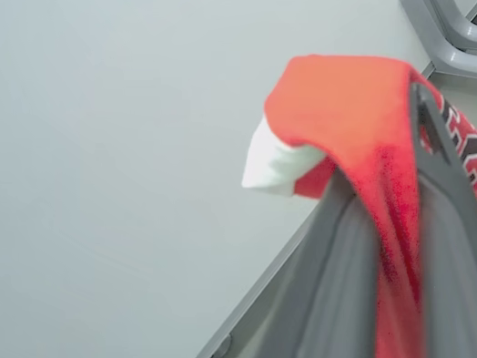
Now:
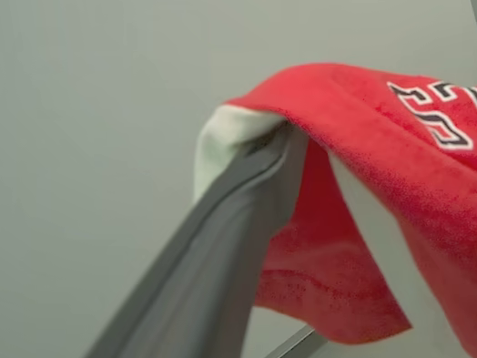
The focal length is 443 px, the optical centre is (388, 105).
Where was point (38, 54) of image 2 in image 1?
out of view
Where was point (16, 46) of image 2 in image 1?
out of view
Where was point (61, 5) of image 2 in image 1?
out of view
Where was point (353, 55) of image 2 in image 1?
out of view
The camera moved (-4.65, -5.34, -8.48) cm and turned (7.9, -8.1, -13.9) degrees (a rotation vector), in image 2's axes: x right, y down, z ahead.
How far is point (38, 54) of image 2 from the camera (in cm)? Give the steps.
In image 1: out of view, so can't triangulate
Depth ~ 48.5 cm
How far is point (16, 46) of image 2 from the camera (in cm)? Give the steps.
In image 1: out of view, so can't triangulate
Depth ~ 47.1 cm
